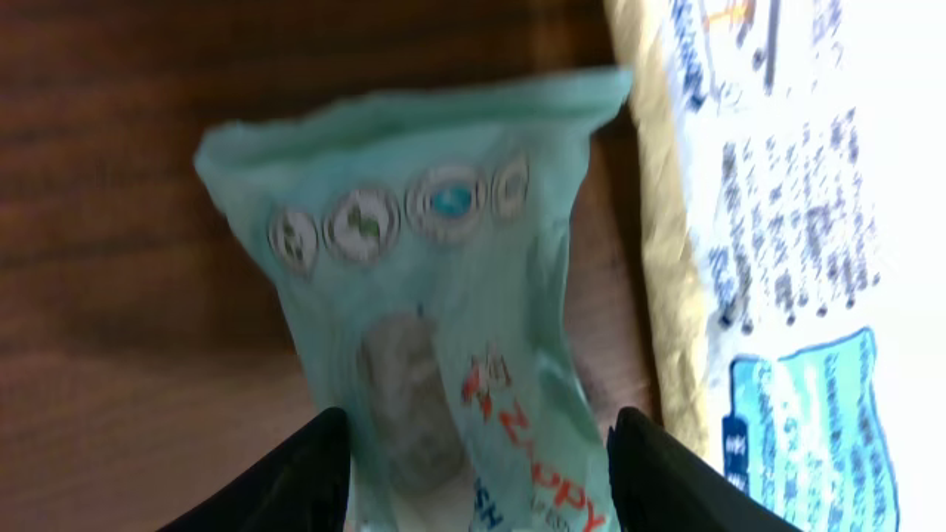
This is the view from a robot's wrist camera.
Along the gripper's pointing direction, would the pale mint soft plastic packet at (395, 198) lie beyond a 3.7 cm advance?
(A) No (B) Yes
A
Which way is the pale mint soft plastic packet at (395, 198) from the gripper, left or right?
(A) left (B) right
A
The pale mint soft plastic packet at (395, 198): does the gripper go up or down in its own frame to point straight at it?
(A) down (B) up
B
